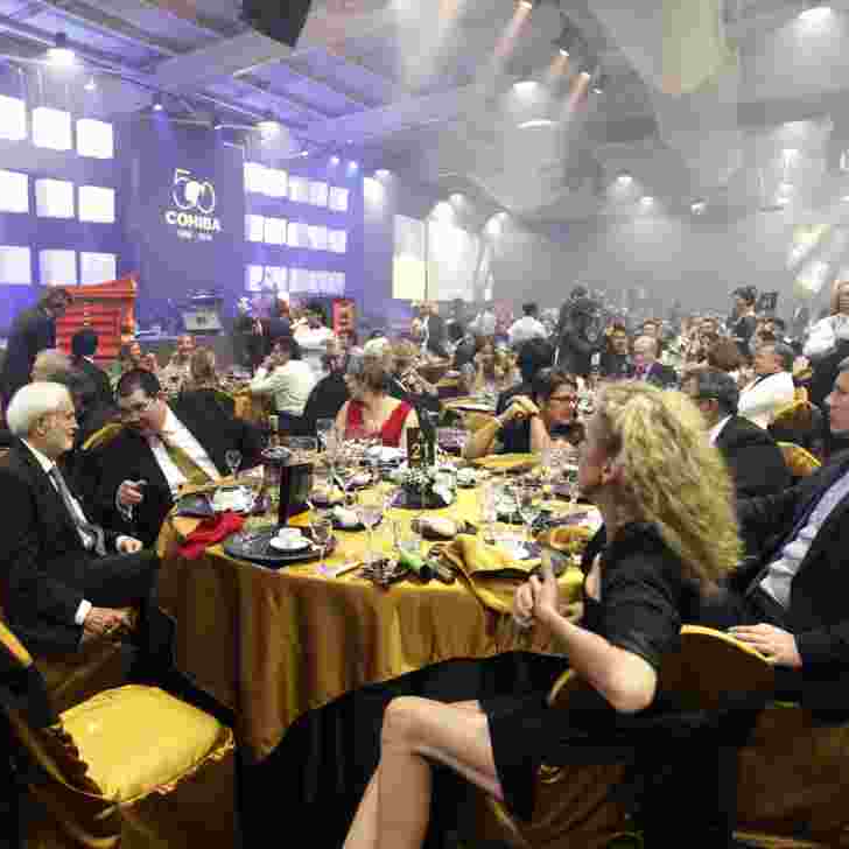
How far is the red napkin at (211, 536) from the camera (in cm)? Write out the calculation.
Opposite edges: (177, 548), (244, 516)
Real span ~ 23.7 cm
Span in pixels = sqrt((244 - 177)**2 + (548 - 516)**2) = 74 px
Focal length ~ 770 px
Distance = focal length * real span / span in pixels = 770 * 23.7 / 74 = 246.6 cm
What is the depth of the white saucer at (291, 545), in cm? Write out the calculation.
Opposite edges: (270, 544), (311, 547)
Real span ~ 12.2 cm
Span in pixels = sqrt((311 - 270)**2 + (547 - 544)**2) = 41 px
Distance = focal length * real span / span in pixels = 770 * 12.2 / 41 = 229.1 cm
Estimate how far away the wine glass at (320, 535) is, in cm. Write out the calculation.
Opposite edges: (314, 514), (328, 557)
Real span ~ 14.1 cm
Span in pixels = sqrt((328 - 314)**2 + (557 - 514)**2) = 45 px
Distance = focal length * real span / span in pixels = 770 * 14.1 / 45 = 241.3 cm
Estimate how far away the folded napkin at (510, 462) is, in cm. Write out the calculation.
Opposite edges: (473, 464), (541, 462)
Real span ~ 31.3 cm
Span in pixels = sqrt((541 - 473)**2 + (464 - 462)**2) = 68 px
Distance = focal length * real span / span in pixels = 770 * 31.3 / 68 = 354.4 cm
